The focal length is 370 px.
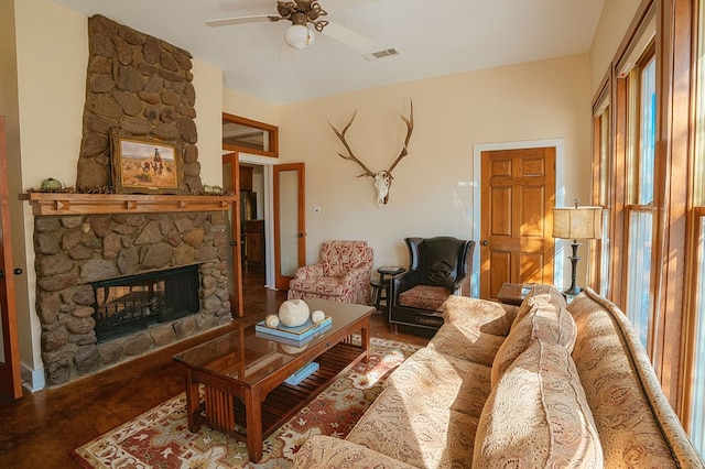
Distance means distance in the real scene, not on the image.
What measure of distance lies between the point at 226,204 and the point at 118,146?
4.07ft

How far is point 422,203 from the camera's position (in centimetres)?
471

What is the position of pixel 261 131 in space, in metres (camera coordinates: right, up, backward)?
(-1.44, 1.63, -5.81)

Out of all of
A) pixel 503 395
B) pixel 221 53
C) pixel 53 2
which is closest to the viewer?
pixel 503 395

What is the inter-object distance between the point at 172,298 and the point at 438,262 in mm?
2943

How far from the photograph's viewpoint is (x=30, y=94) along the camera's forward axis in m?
2.73

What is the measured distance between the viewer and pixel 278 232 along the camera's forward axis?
5.98 meters

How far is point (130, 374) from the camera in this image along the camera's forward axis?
119 inches

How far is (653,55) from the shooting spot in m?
2.02

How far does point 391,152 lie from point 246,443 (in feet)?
12.5

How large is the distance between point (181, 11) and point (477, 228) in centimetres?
367

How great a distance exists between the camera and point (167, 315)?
12.4 feet

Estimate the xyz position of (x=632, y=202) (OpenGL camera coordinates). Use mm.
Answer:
(1860, 216, -2439)

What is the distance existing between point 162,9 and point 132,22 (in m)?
0.42

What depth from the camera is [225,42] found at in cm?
353

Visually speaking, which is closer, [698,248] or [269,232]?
[698,248]

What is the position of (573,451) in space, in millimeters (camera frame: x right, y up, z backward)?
(465, -458, -774)

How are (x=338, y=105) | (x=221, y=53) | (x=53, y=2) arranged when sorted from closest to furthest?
(x=53, y=2)
(x=221, y=53)
(x=338, y=105)

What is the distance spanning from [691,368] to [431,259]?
118 inches

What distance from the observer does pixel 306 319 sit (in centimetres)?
254

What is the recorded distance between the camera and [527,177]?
13.6ft

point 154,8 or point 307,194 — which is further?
point 307,194
